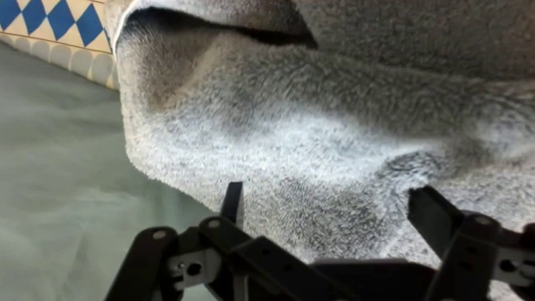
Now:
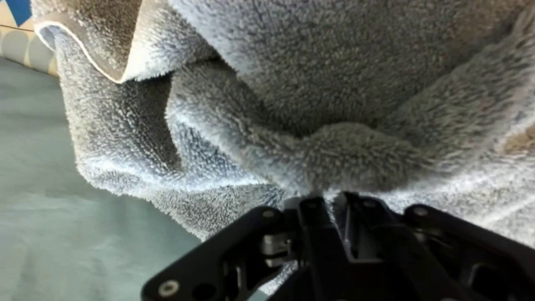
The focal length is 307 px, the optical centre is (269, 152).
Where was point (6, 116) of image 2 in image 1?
[73, 122]
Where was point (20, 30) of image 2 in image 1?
[86, 49]
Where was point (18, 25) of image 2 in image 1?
[85, 45]
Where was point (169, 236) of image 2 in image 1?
hidden
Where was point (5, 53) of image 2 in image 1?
[72, 68]
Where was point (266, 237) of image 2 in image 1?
on the gripper
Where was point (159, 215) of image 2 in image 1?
[191, 214]
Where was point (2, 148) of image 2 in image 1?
[68, 148]
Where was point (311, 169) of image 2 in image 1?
moved
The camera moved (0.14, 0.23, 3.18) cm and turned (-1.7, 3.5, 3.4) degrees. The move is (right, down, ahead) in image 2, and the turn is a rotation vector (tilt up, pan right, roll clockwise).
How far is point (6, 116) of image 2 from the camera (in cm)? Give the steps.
Match in image 1: (73, 122)
Lens distortion: small
Corrected for the turn = (73, 122) rotated by (1.7, -3.5, -3.4) degrees = (43, 124)
Parallax in x = 43 - 6 = 37 px
Pixels from centre = 43 - 269 = -226 px
Depth = (focal length × move right - pixels from centre × move ahead) / parallax = (307 × 0.14 - (-226) × 3.18) / 37 = (42.98 - (-718.68)) / 37 = 761.66 / 37 = 20.6 cm
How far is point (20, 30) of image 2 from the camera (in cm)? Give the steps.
Match in image 1: (86, 49)
Lens distortion: small
Corrected for the turn = (86, 49) rotated by (1.7, -3.5, -3.4) degrees = (51, 47)
Parallax in x = 51 - 20 = 31 px
Pixels from centre = 51 - 269 = -218 px
Depth = (focal length × move right - pixels from centre × move ahead) / parallax = (307 × 0.14 - (-218) × 3.18) / 31 = (42.98 - (-693.24)) / 31 = 736.22 / 31 = 23.7 cm
